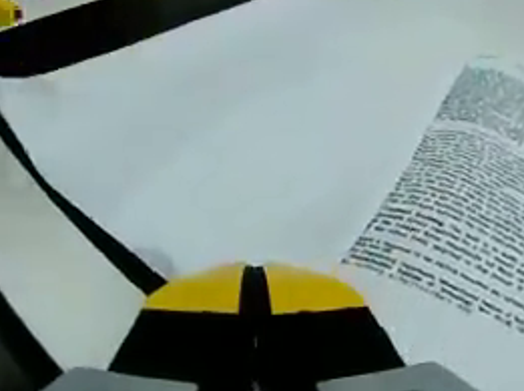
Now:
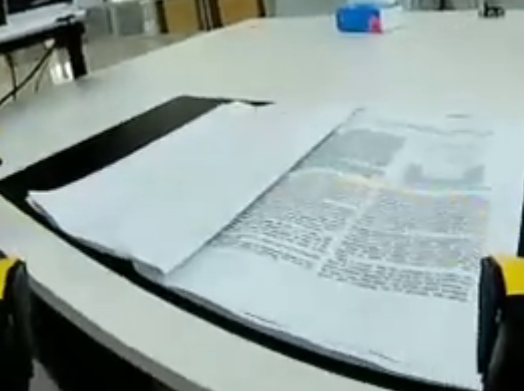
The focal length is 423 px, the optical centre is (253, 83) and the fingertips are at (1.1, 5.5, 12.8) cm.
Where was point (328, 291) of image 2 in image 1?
out of view
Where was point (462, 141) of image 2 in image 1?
out of view
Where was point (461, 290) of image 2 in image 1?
out of view
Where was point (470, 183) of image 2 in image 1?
out of view
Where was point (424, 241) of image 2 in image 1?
out of view
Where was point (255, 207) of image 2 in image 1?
[407, 186]
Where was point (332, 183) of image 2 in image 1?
[499, 157]
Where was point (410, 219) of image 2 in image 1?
out of view
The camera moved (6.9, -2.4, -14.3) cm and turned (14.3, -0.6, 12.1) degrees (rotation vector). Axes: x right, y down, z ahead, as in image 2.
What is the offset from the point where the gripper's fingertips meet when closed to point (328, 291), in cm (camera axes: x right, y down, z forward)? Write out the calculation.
In image 1: out of view, so can't triangulate
Estimated depth ≈ 19.5 cm
Right of the camera ≈ 3.8 cm
Down from the camera ≈ 10.6 cm
Offset = (right, down, depth) - fingertips = (3.8, 10.6, 19.5) - (1.1, 5.5, 12.8) = (2.7, 5.1, 6.7) cm
Would the fingertips close on that exact spot? no
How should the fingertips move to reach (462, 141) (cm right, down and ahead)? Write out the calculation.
In image 1: out of view, so can't triangulate
Estimated depth ≈ 33.1 cm
Right of the camera ≈ 18.1 cm
Down from the camera ≈ 5.0 cm
Offset = (right, down, depth) - fingertips = (18.1, 5.0, 33.1) - (1.1, 5.5, 12.8) = (17.0, -0.5, 20.3) cm
Would the fingertips close on that exact spot? no
